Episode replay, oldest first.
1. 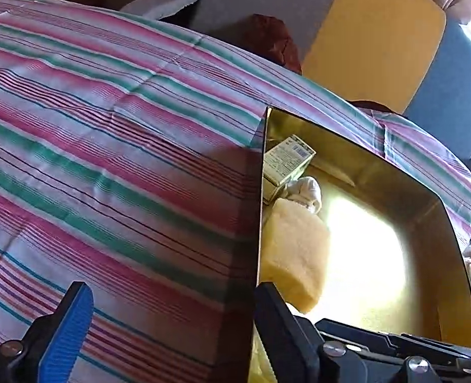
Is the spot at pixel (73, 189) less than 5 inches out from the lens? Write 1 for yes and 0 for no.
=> 0
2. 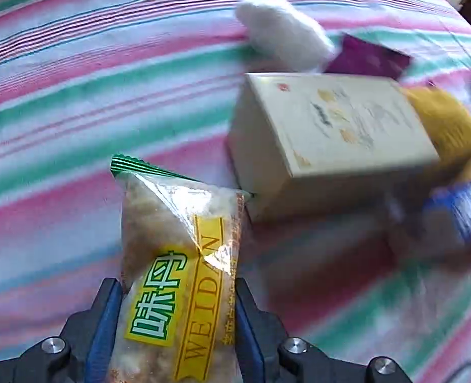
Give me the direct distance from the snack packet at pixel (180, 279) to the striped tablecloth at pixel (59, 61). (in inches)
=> approximately 6.7 inches
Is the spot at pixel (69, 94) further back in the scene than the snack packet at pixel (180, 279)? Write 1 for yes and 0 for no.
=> 1
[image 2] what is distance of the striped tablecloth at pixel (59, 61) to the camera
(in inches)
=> approximately 6.8 inches
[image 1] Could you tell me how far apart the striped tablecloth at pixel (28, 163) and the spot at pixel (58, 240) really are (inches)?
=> approximately 3.2 inches
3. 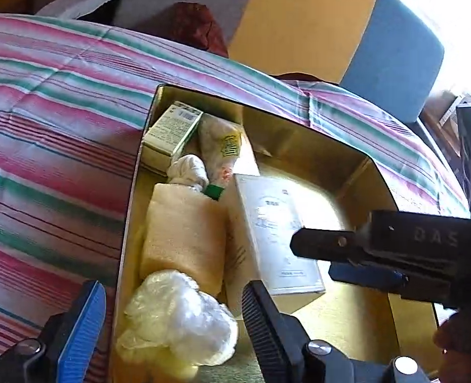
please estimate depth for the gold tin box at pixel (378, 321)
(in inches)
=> approximately 10.8 inches
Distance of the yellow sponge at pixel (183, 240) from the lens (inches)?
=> approximately 7.6 inches
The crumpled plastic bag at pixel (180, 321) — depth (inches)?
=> approximately 6.2 inches
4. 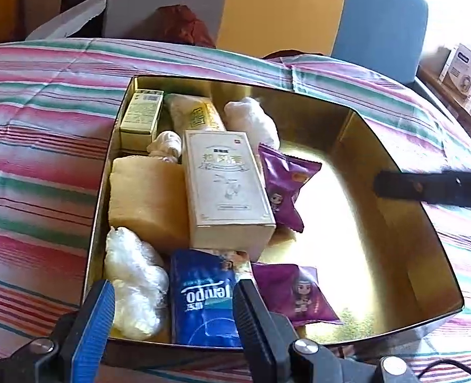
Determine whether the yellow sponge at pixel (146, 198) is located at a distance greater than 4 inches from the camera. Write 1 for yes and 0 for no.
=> 1
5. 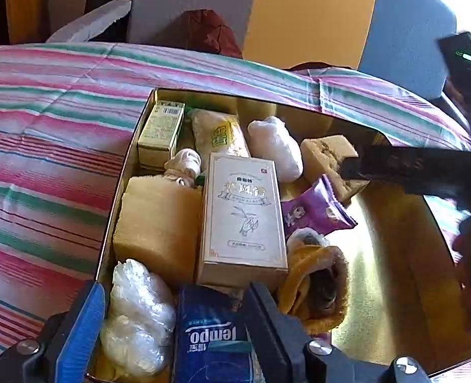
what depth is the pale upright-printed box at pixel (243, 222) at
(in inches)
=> approximately 7.8 inches
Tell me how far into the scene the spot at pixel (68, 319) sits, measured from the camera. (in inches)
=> approximately 3.2 inches
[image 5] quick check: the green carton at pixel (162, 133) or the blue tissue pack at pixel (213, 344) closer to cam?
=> the blue tissue pack
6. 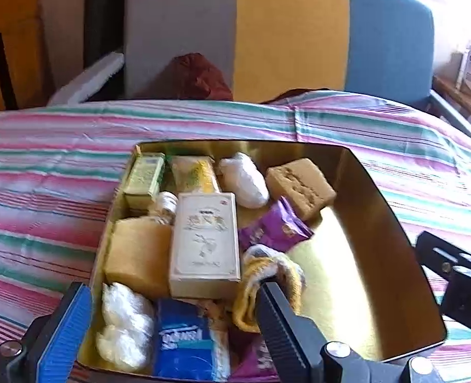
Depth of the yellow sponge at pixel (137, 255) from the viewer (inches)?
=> approximately 9.7 inches
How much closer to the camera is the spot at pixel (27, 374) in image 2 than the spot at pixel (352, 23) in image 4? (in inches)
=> 33.3 inches
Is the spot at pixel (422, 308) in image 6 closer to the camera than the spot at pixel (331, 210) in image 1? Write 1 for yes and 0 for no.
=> 1
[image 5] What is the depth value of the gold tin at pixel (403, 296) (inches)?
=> approximately 10.0 inches
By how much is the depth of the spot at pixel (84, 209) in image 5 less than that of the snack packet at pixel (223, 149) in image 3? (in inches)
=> 1.8 inches
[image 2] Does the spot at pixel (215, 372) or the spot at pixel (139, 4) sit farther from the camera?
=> the spot at pixel (139, 4)
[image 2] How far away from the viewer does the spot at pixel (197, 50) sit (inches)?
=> approximately 8.0 inches
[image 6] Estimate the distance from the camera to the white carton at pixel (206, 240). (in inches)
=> approximately 9.7 inches
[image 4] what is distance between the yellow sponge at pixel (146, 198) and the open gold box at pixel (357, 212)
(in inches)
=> approximately 8.7 inches
